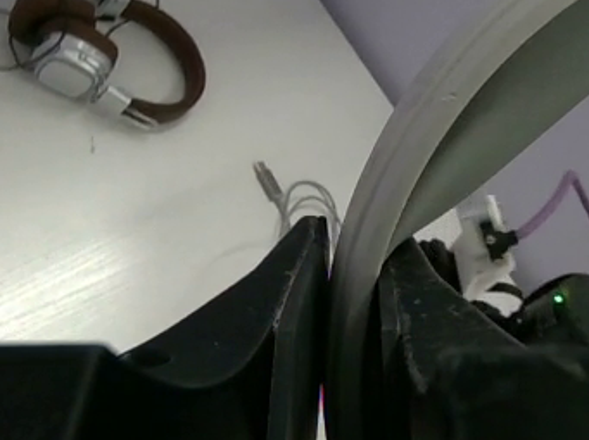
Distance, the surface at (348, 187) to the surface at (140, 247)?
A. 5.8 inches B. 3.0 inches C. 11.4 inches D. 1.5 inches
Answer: C
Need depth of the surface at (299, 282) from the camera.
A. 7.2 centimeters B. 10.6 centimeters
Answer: B
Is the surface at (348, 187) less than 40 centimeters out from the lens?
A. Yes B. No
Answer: B
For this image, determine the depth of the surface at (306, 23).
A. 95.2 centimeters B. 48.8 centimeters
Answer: A
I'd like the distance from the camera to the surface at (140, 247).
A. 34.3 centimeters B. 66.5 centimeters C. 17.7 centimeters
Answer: B
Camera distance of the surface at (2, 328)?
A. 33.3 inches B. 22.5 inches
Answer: B
